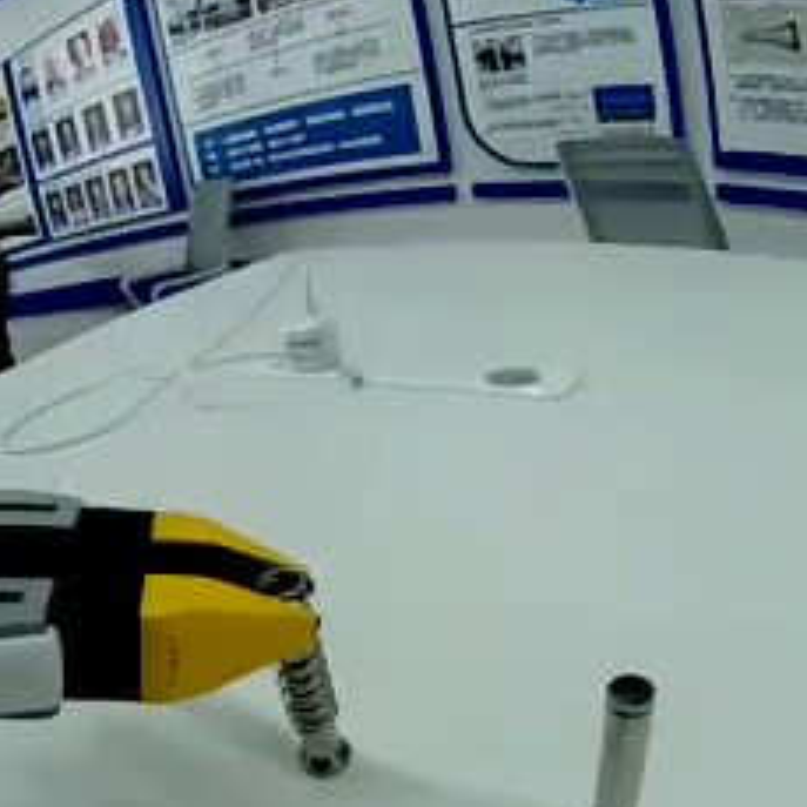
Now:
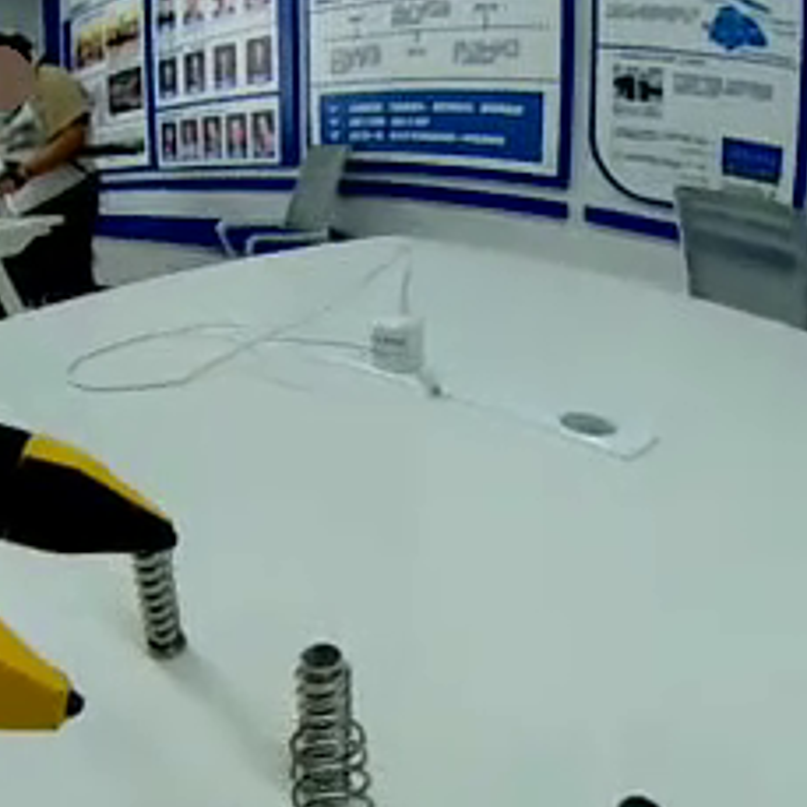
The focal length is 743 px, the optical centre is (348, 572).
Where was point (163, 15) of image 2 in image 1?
[27, 89]
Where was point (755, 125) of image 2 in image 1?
[622, 68]
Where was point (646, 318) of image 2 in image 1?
[553, 271]
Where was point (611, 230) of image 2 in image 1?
[502, 201]
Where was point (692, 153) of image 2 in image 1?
[565, 109]
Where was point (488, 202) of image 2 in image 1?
[377, 202]
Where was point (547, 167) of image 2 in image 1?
[428, 154]
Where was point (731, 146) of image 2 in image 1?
[602, 93]
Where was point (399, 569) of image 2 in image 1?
[357, 544]
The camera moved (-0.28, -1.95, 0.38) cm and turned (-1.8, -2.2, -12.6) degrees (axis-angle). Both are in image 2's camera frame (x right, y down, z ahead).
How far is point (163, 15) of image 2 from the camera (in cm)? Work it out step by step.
Match in image 1: (27, 89)
Lens distortion: too large to triangulate
Depth by eye ≈ 282.4 cm
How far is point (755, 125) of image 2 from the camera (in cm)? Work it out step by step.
Match in image 1: (622, 68)
Lens distortion: too large to triangulate
Depth by eye ≈ 152.9 cm
